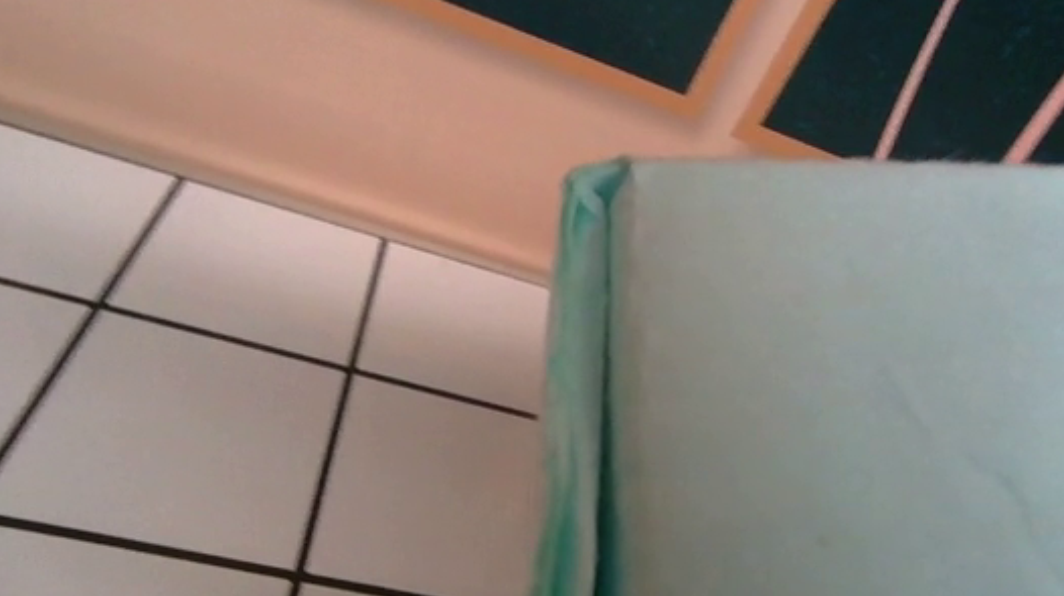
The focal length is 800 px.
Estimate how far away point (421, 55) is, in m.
0.386
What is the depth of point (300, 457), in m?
0.299
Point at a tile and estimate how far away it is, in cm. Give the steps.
Location: (243, 267)
Edges: (150, 242), (361, 298)
Span in the image = √((361 - 150)² + (298 - 242)²) = 218 px
True span ≈ 9.3 cm
Depth = focal length × true span / span in the image = 800 × 9.3 / 218 = 34.1 cm
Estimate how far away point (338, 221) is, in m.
0.408
